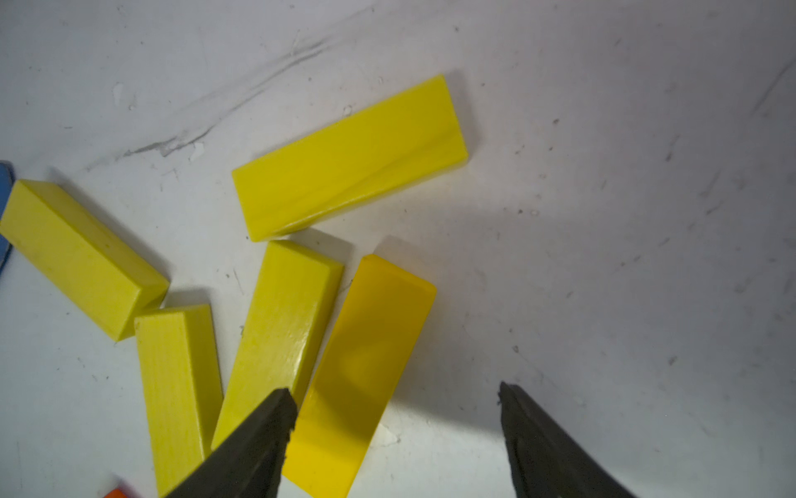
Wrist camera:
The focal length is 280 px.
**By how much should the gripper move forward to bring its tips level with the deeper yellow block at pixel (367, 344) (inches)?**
0.6 in

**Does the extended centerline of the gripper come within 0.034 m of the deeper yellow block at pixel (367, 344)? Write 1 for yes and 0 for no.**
1

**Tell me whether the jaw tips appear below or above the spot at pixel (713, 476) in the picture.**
above

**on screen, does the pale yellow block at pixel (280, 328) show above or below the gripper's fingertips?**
above

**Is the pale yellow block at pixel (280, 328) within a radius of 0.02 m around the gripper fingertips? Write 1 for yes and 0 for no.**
0

